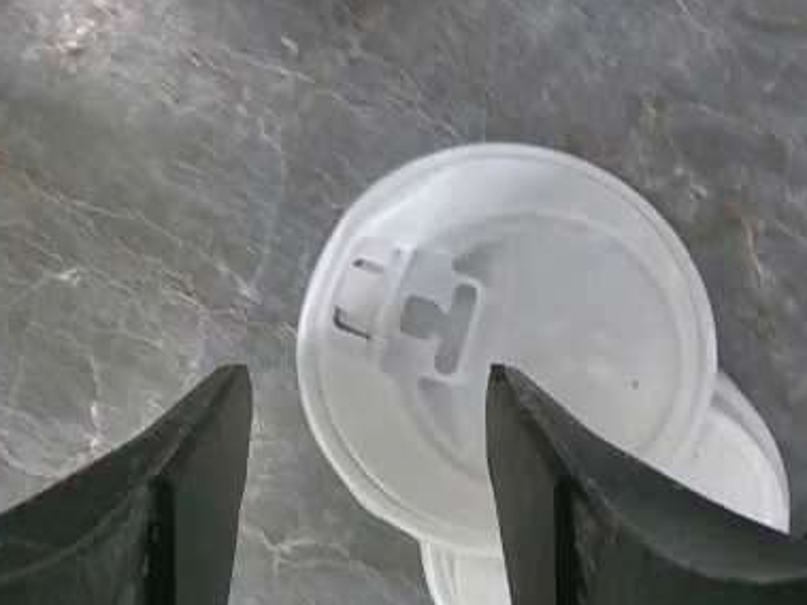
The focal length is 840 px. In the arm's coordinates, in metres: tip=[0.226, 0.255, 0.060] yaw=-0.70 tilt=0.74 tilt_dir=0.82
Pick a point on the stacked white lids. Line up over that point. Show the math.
Stacked white lids: at (501, 324)
Spot straight below the gripper: (363, 357)
Error right in the picture ≈ 0.029 m
Error up in the picture ≈ 0.006 m
Picture right, in the arm's axes = (cos(yaw), sin(yaw)) = (cos(-0.70), sin(-0.70)) = (0.765, -0.644)
Picture up, in the arm's axes = (-sin(yaw), cos(yaw)) = (0.644, 0.765)
Move = error right × picture right + error up × picture up = 0.029 × (0.765, -0.644) + 0.006 × (0.644, 0.765) = (0.026, -0.014) m
New position = tip + move = (0.226, 0.255) + (0.026, -0.014) = (0.252, 0.241) m
Length of the move = √(0.026² + (-0.014)²) = 0.030 m
Lined up before moving (within 0.02 m)? 0.030 ≥ 0.02, so no
